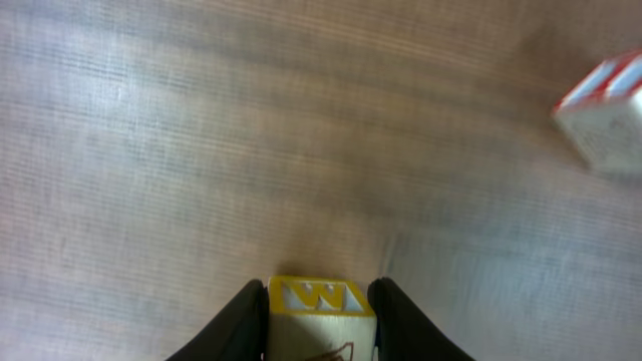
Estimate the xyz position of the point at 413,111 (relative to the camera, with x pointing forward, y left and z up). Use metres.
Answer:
(0.118, -0.033, 0.025)

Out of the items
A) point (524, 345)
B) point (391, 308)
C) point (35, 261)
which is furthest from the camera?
point (524, 345)

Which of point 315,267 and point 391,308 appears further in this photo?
point 315,267

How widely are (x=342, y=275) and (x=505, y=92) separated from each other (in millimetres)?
91

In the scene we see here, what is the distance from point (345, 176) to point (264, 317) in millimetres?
54

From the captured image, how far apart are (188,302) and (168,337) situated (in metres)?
0.014

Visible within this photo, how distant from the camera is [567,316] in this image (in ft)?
0.423

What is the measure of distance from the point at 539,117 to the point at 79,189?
0.167 m

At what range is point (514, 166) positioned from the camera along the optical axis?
0.124 m

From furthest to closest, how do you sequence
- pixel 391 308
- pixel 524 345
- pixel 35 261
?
1. pixel 524 345
2. pixel 35 261
3. pixel 391 308

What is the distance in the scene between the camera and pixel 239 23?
11.1 centimetres

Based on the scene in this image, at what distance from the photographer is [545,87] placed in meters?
0.123

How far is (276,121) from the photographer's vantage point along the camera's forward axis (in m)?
0.114

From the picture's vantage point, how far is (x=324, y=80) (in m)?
0.115

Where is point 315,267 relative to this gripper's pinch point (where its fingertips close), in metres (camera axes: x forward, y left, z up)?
(0.022, 0.002, 0.003)

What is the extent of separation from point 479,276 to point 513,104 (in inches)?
2.62

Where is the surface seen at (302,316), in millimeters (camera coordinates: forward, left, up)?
(81, 5, -34)

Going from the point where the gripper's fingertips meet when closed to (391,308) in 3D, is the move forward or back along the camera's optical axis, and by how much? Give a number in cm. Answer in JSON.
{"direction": "back", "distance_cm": 2.1}

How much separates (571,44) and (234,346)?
15.3cm

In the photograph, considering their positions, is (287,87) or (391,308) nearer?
(391,308)

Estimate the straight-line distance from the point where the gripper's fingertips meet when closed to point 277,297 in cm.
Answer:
1.4

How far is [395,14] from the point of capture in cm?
11.6

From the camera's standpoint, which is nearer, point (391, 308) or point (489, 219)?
point (391, 308)

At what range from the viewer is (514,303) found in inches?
4.97

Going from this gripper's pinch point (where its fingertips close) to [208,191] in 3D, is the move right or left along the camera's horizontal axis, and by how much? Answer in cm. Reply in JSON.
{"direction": "left", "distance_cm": 3.9}

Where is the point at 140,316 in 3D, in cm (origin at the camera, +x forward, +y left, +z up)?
(11.1, 6.3, -4.7)

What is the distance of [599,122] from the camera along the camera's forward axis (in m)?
0.107
